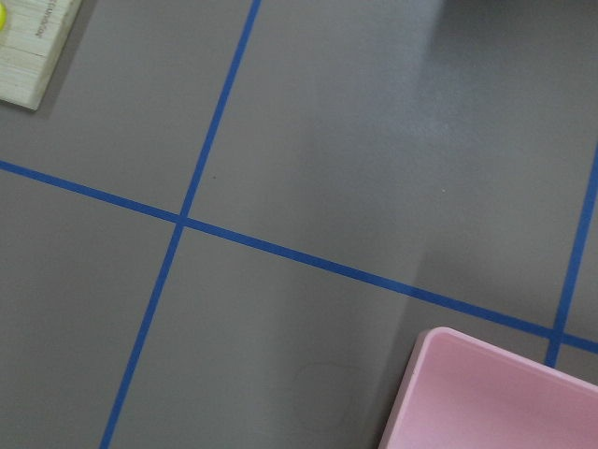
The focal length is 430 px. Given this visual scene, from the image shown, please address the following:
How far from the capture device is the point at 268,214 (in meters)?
0.479

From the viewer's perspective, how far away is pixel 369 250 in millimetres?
457

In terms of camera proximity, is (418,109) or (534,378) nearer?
(534,378)

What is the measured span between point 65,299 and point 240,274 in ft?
0.690

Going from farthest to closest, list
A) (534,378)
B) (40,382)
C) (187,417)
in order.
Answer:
(40,382), (187,417), (534,378)

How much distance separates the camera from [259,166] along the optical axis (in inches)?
19.25

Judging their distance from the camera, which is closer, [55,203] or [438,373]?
[438,373]

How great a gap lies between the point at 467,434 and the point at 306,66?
1.381ft

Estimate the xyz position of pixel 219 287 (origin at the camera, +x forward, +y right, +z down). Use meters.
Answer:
(0.476, -0.089, 0.071)

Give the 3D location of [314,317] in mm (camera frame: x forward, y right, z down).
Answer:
(456, 15, 100)

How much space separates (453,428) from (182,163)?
15.80 inches

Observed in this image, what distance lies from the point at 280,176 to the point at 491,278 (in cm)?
24.4

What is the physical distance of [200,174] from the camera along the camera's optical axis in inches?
19.60

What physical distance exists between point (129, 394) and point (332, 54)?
44.2 cm

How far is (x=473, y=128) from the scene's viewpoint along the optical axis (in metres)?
0.459

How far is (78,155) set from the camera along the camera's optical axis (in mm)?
524

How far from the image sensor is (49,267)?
0.509 m

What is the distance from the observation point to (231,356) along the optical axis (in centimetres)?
46.3

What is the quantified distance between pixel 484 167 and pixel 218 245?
298mm

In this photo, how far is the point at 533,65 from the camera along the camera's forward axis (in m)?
0.459

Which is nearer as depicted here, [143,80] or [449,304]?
[449,304]

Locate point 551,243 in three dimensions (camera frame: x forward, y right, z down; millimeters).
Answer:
(431, 251, 21)

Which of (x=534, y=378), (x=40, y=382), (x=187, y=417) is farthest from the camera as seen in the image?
(x=40, y=382)
